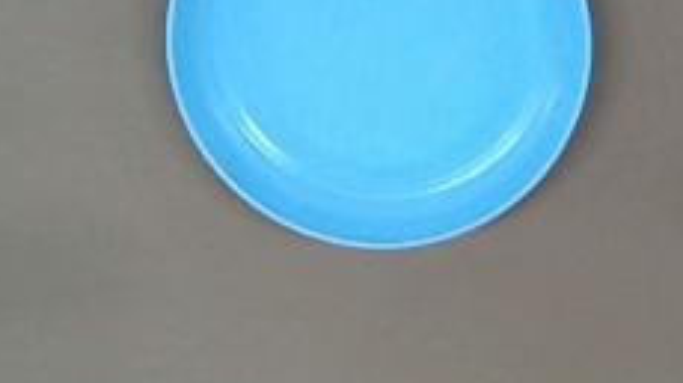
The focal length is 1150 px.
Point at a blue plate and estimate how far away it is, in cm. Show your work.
Pixel: (381, 43)
Opposite edges: (167, 41), (592, 41)
Span in the image = 592 - 167 = 425 px
Real span ≈ 20.1 cm
Depth = focal length · real span / span in the image = 1150 · 20.1 / 425 = 54.4 cm
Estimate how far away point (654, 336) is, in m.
0.595
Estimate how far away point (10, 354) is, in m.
0.604
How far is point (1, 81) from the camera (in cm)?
57.0
